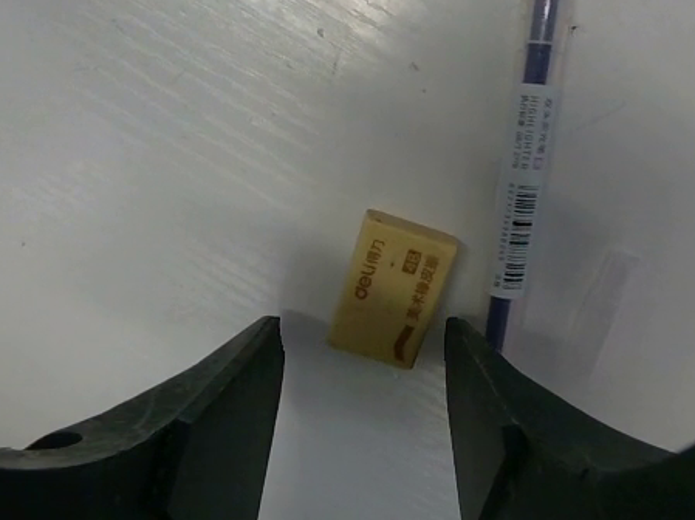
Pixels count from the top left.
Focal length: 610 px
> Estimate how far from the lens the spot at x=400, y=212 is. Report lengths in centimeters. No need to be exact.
14 centimeters
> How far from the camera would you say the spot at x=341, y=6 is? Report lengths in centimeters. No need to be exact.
13 centimeters
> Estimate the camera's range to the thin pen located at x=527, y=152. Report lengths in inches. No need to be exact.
5 inches
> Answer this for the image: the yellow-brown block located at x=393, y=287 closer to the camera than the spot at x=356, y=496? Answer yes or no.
Yes
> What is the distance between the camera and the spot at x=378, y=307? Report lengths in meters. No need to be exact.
0.14 meters
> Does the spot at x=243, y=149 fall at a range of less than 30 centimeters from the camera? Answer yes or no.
Yes
